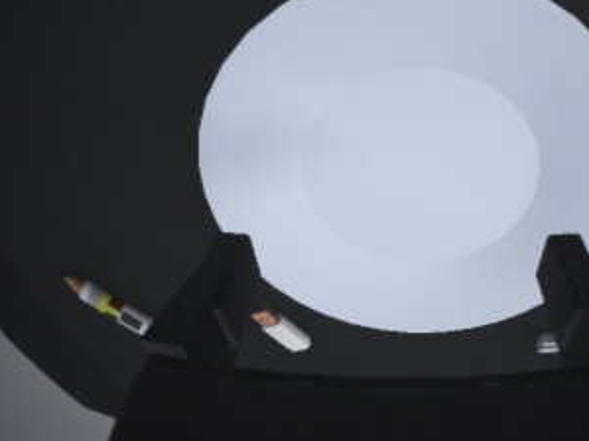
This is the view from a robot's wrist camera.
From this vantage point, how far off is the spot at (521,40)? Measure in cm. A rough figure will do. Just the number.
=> 10
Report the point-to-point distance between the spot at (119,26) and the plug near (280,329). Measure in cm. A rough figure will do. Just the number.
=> 19
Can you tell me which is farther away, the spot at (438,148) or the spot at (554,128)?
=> spot at (438,148)
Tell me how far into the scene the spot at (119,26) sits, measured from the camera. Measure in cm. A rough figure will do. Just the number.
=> 15
